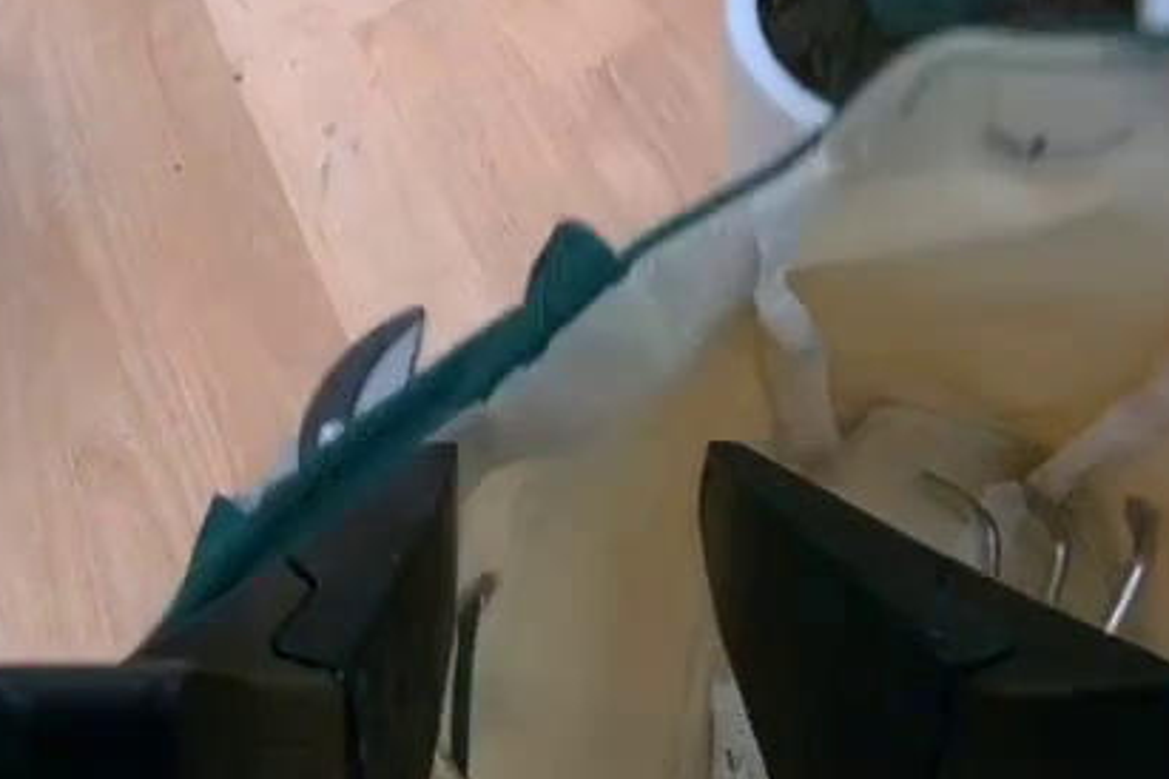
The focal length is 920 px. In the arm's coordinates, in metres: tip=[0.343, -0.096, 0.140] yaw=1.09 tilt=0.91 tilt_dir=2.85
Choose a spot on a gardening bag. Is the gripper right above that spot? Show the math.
Gardening bag: pixel (1167, 285)
Going straight down, the gripper lands at: (660, 659)
Error right in the picture: about 0.087 m
Error up in the picture: about 0.035 m
Picture right, in the arm's axes = (cos(yaw), sin(yaw)) = (cos(1.09), sin(1.09)) = (0.462, 0.887)
Picture up, in the arm's axes = (-sin(yaw), cos(yaw)) = (-0.887, 0.462)
Move = error right * picture right + error up * picture up = 0.087 * (0.462, 0.887) + 0.035 * (-0.887, 0.462) = (0.009, 0.093) m
Target = tip + move = (0.343, -0.096) + (0.009, 0.093) = (0.352, -0.003) m
Length of the move = sqrt(0.009^2 + 0.093^2) = 0.093 m
Lined up (within 0.02 m)? 0.093 >= 0.02, so no
